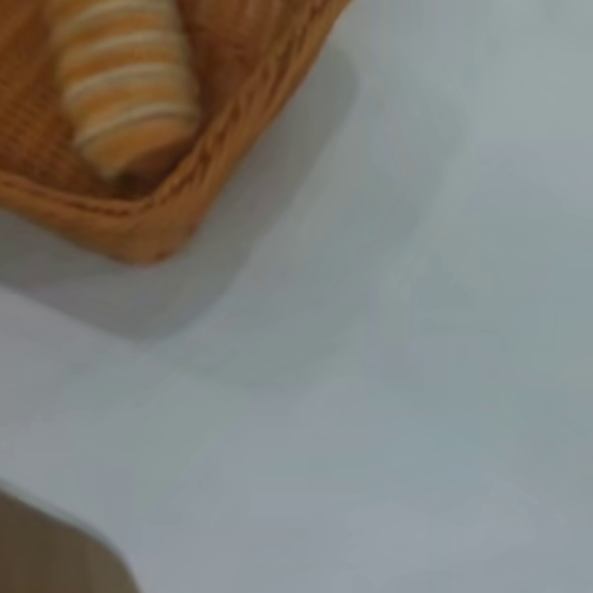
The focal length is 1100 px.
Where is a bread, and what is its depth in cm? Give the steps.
Location: (131, 93)
Opposite edges: (55, 50), (180, 24)
Apparent span = √((180 - 55)² + (50 - 24)²) = 128 px
Actual span ≈ 6.0 cm
Depth = focal length · actual span / apparent span = 1100 · 6.0 / 128 = 51.6 cm
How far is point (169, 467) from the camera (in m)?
0.477
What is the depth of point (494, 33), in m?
0.607
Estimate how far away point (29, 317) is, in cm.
50.6
